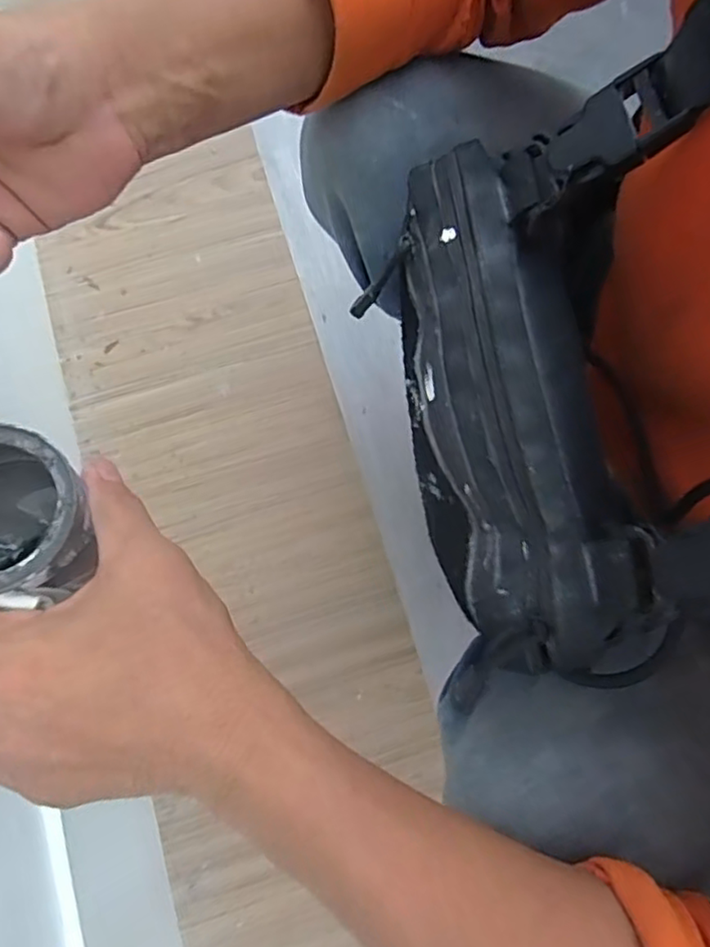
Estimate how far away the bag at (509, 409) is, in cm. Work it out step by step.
Opposite edges: (433, 161), (578, 678)
Real size ≈ 23.5 cm
Apparent size = √((578 - 433)² + (678 - 161)²) = 537 px
Focal length ≈ 630 px
Distance from the camera = focal length · real size / apparent size = 630 · 23.5 / 537 = 27.6 cm
